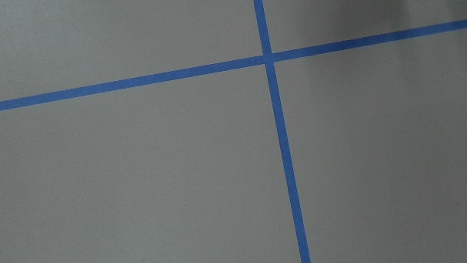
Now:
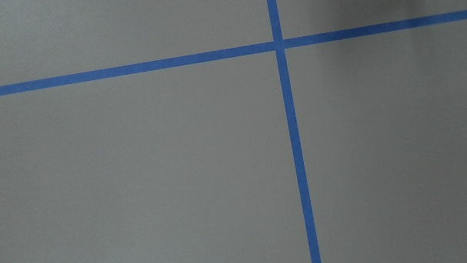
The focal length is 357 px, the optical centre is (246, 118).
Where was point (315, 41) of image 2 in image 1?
[303, 54]
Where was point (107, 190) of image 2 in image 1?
[102, 202]
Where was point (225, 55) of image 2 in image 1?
[216, 69]
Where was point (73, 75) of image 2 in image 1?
[69, 90]
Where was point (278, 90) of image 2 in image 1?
[268, 102]
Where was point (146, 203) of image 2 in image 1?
[141, 214]
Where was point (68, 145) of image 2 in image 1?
[64, 158]
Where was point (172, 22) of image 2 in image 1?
[165, 38]
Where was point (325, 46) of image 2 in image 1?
[313, 59]
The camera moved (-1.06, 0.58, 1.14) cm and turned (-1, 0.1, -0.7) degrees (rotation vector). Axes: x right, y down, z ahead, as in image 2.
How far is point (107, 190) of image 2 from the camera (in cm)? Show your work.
Same point in image 1: (102, 202)
Lens distortion: small
Corrected for the turn = (102, 202) rotated by (1, -0.1, 0.7) degrees = (101, 194)
Disparity in x = 101 - 107 = -6 px, too small to triangulate
Depth ≈ 38.3 cm
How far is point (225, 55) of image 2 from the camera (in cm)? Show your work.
Same point in image 1: (216, 69)
Lens distortion: small
Corrected for the turn = (216, 69) rotated by (1, -0.1, 0.7) degrees = (216, 62)
Disparity in x = 216 - 225 = -9 px, too small to triangulate
Depth ≈ 38.6 cm
